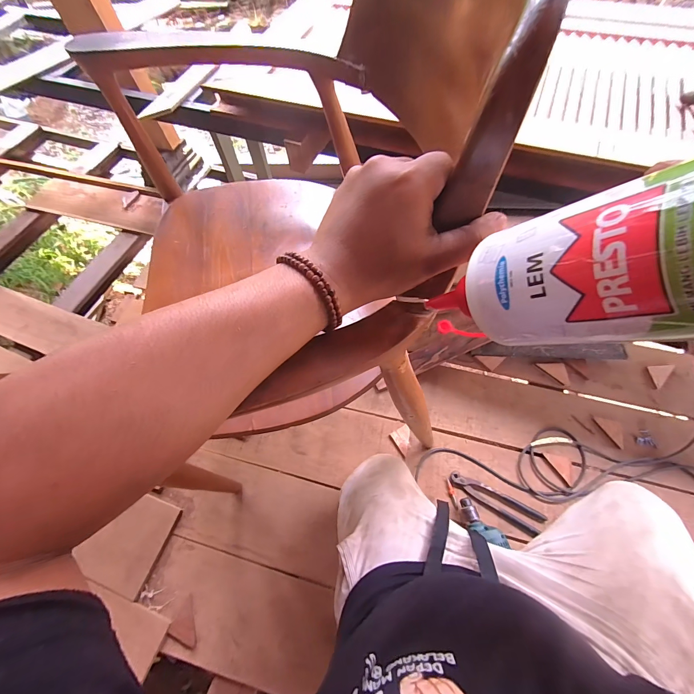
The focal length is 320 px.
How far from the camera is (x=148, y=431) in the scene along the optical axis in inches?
6.16

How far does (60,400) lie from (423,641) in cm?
26.9

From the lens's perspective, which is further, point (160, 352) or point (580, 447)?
point (580, 447)

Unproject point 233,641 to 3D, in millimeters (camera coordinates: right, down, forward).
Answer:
(-232, 603, 661)

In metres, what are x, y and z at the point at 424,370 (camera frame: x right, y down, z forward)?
(0.216, 0.066, 0.902)

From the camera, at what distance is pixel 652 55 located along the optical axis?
712mm

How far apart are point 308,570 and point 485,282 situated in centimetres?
77.4

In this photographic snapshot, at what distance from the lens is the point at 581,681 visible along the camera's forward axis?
0.203m

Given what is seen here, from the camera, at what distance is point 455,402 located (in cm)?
87.7

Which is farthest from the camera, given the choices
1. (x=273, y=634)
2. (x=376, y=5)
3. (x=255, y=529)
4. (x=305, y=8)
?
(x=305, y=8)

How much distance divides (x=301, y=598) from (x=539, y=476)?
603 mm

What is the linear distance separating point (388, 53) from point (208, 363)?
0.429 metres

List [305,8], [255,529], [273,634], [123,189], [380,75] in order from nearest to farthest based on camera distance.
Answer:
[380,75]
[273,634]
[255,529]
[305,8]
[123,189]

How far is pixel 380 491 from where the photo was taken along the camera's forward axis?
0.599 m

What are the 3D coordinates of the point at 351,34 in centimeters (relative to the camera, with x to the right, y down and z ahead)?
(0.6, -39.6, 41.0)

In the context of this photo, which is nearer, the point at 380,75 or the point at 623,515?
the point at 380,75

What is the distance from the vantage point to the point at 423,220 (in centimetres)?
19.5

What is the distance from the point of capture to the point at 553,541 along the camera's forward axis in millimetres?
492

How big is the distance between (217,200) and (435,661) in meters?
0.683

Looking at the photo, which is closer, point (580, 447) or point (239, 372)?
point (239, 372)

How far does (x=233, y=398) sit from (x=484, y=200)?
19.3 cm

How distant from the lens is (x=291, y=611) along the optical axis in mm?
675

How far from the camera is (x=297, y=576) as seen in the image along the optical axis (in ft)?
2.319
